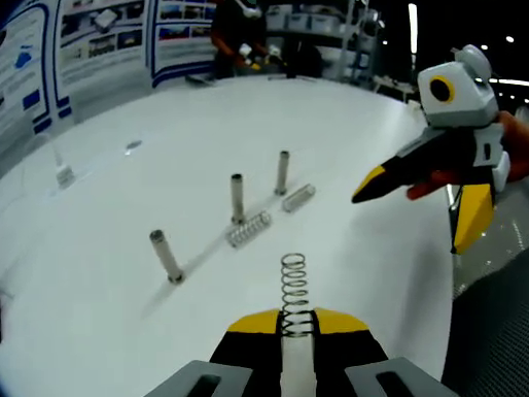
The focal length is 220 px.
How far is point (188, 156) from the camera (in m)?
0.34
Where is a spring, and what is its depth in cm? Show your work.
Pixel: (243, 233)
Endpoints: (228, 242), (270, 217)
Apparent span = sqrt((270 - 228)^2 + (242 - 217)^2) = 49 px
Physical span ≈ 5.3 cm
Distance from the camera = focal length * physical span / apparent span = 220 * 5.3 / 49 = 23.8 cm
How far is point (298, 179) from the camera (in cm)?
31.6
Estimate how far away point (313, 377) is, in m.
0.12
